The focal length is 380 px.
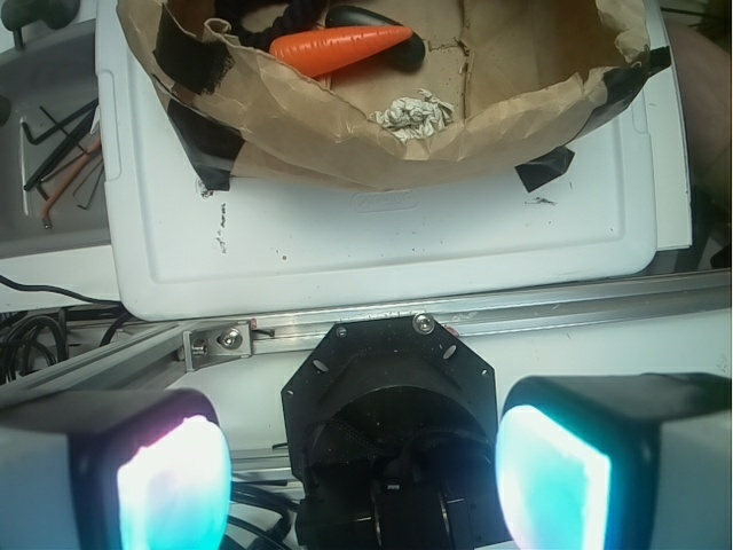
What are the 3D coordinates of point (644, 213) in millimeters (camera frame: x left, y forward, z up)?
(-216, 261, 49)

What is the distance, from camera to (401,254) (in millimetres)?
271

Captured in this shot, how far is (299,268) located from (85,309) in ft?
0.580

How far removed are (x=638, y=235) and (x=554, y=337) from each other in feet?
0.318

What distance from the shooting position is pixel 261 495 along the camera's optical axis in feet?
0.885

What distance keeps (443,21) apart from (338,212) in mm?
155

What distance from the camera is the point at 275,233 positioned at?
27.7 cm

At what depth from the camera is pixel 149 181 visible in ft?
0.926

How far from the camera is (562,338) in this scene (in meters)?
0.264

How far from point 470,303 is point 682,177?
190mm

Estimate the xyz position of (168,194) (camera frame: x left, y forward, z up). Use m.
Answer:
(0.136, 0.282, 0.065)

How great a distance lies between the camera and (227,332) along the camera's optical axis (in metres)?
0.269

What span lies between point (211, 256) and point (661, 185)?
338 millimetres

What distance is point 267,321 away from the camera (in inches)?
10.76

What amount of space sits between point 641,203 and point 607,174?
33mm

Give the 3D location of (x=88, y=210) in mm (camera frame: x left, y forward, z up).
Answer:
(210, 294, 57)

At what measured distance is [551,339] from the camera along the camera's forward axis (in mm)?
265

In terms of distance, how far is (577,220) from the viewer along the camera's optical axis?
26.4 centimetres
